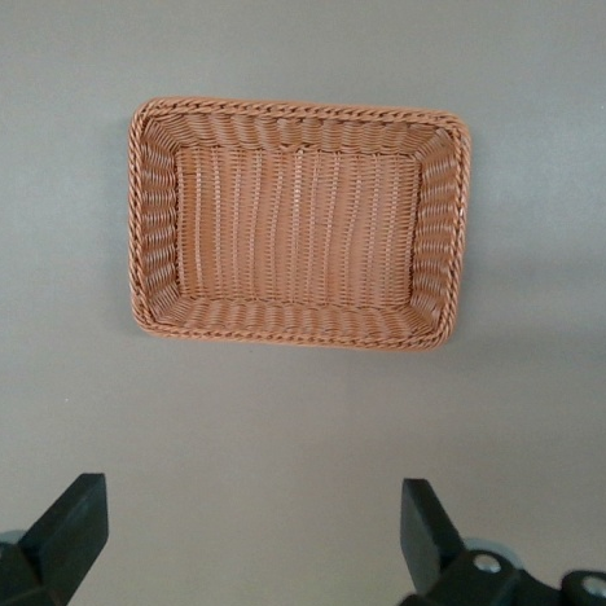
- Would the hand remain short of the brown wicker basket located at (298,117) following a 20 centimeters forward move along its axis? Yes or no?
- yes
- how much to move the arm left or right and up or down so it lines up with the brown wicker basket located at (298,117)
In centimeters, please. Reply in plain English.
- 2.2 centimeters right and 23.2 centimeters up, then it's aligned.
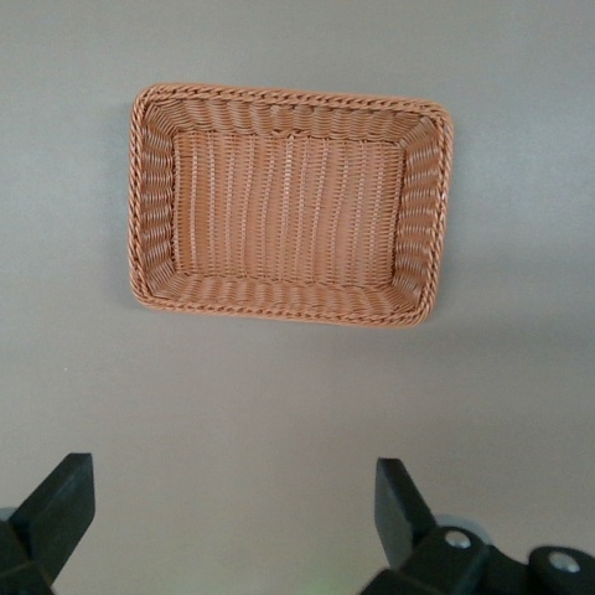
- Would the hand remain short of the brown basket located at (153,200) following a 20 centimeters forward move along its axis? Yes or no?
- yes
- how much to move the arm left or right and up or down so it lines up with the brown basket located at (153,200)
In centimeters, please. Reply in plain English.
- 11.9 centimeters left and 14.5 centimeters up, then it's aligned.
